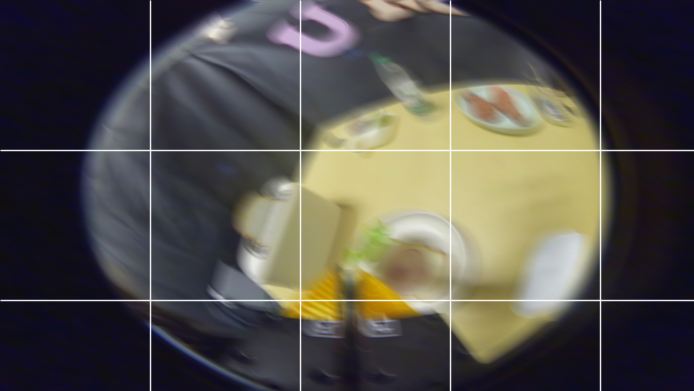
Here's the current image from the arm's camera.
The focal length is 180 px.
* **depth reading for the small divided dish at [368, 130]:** 50 cm
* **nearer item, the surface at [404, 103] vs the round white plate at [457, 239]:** the round white plate at [457, 239]
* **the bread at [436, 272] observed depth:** 22 cm
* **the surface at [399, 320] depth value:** 6 cm
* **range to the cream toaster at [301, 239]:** 31 cm
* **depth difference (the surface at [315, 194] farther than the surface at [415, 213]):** 6 cm
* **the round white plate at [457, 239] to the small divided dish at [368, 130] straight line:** 43 cm
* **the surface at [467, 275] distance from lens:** 18 cm
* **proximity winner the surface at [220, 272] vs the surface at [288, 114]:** the surface at [220, 272]
